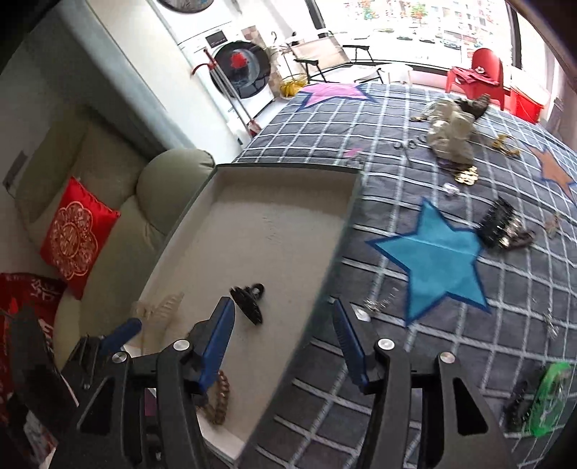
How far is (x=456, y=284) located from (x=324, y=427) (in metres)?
0.167

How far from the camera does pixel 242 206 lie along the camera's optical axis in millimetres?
282

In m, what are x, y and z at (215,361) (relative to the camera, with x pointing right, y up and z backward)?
(-0.027, -0.046, -0.077)

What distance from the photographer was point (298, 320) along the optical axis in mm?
188

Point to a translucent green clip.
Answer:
(548,400)

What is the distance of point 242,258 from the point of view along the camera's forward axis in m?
0.241

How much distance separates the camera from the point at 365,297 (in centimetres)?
17.9

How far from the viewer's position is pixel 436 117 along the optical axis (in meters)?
0.213

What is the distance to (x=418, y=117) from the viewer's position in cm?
26.7

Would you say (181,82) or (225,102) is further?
(225,102)

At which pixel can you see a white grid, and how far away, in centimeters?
(334, 387), 15.0 centimeters

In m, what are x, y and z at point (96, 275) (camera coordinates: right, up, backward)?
(-0.646, -0.100, -0.564)

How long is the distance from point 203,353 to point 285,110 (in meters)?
0.462

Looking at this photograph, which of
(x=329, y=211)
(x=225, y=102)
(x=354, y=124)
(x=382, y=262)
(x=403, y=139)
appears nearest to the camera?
(x=382, y=262)

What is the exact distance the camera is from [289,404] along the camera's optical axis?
15.4 centimetres

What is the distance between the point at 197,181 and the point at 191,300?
0.368 meters

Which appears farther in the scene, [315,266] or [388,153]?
[388,153]

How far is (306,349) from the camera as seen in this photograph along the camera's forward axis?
175 mm

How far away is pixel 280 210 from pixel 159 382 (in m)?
0.223
